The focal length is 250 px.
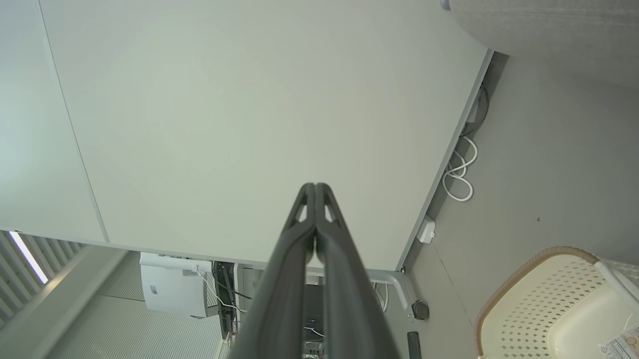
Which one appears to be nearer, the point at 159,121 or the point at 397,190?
the point at 159,121

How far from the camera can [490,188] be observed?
2.146 ft

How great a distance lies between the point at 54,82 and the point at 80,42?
5.90 inches

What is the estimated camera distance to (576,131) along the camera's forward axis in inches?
17.51

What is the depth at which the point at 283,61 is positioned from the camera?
620 millimetres

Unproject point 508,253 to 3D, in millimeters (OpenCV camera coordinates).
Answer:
(461, 185, 571)

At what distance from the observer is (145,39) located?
583 mm

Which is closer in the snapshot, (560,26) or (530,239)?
(560,26)

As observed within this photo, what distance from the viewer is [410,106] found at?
680 mm

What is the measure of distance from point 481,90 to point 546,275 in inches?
21.63

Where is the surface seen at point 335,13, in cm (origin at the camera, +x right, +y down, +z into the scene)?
(4.2, -39.1, 57.0)

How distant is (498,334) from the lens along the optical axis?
0.434 m

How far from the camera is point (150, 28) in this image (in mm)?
571

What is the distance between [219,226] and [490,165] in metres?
0.889

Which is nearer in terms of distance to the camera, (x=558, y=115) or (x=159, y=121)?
(x=558, y=115)

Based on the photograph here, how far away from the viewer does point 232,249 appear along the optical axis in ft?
3.087

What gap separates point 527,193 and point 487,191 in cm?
12.5

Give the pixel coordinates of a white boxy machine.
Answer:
[172, 289]
